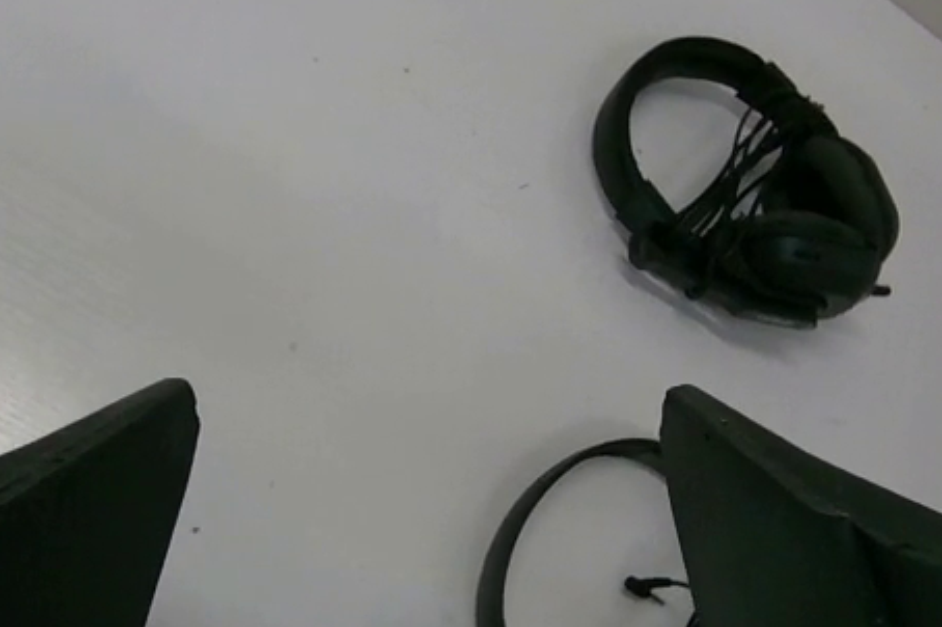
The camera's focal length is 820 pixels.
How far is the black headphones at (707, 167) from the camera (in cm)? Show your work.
Real span ≈ 18.0 cm
Endpoints: (617, 86), (856, 303)
Apparent span = √((856 - 617)² + (303 - 86)²) = 323 px
Depth = focal length × real span / apparent span = 820 × 18.0 / 323 = 45.7 cm
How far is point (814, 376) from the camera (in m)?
0.49
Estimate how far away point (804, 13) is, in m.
0.60
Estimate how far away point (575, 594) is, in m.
0.39
